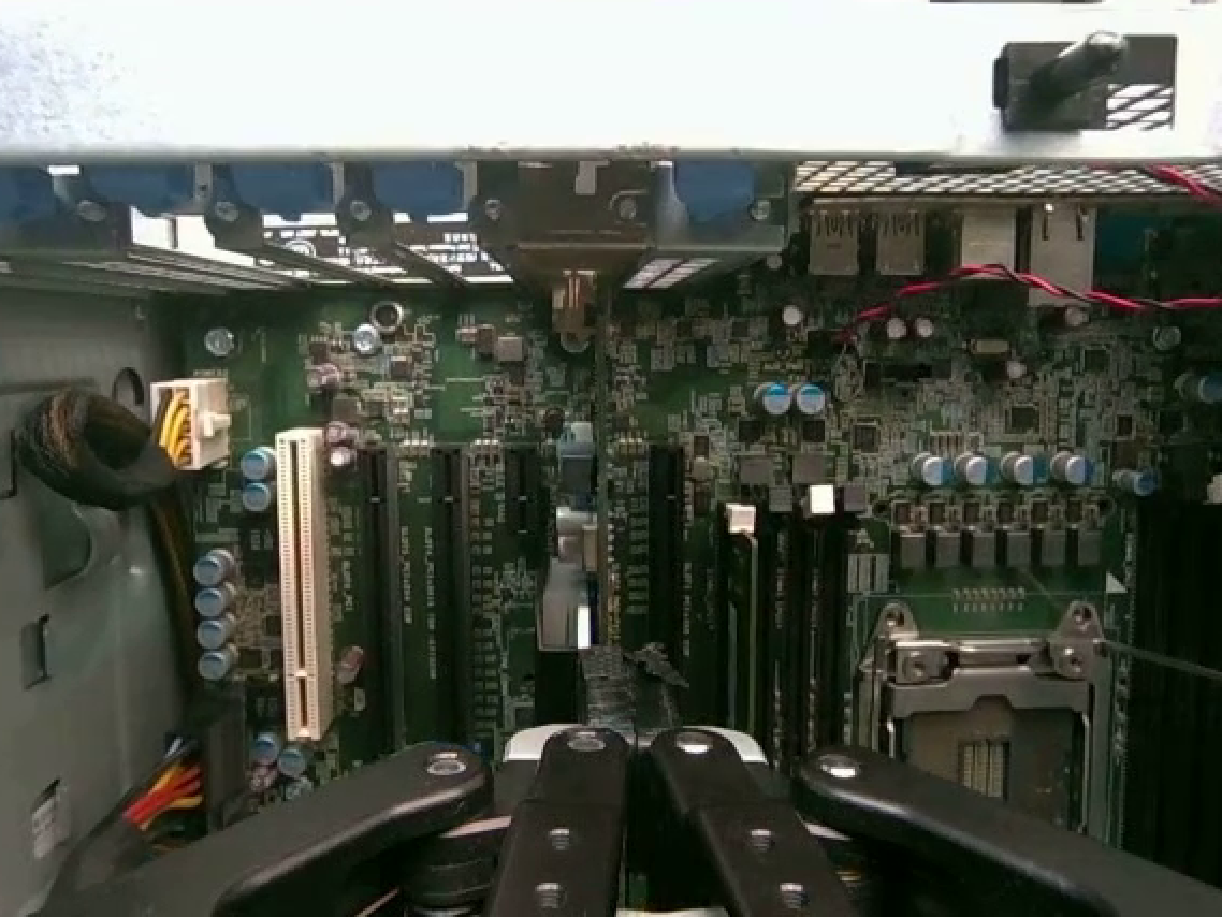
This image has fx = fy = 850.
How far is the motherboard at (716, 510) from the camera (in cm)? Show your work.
True span ≈ 27.6 cm
Endpoints: (191, 488), (1137, 528)
Span in pixels = sqrt((1137 - 191)^2 + (528 - 488)^2) = 947 px
Depth = focal length * true span / span in pixels = 850 * 27.6 / 947 = 24.8 cm
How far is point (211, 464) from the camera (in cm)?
23.9
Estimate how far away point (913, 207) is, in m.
0.214
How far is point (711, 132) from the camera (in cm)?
8.9
